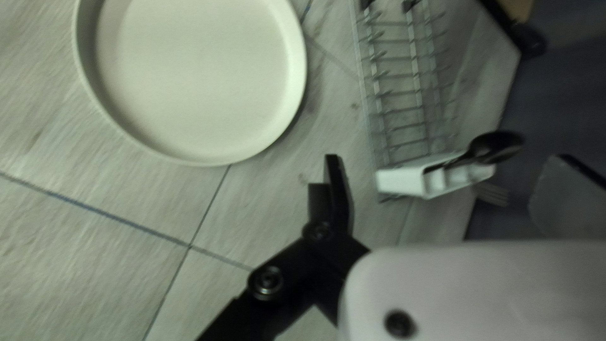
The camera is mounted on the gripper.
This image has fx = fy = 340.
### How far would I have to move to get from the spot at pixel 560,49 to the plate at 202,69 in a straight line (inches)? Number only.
28.4

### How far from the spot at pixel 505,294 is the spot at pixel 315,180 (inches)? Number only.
15.8

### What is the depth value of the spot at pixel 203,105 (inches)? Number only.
15.5

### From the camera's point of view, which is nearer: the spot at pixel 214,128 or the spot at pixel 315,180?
spot at pixel 214,128

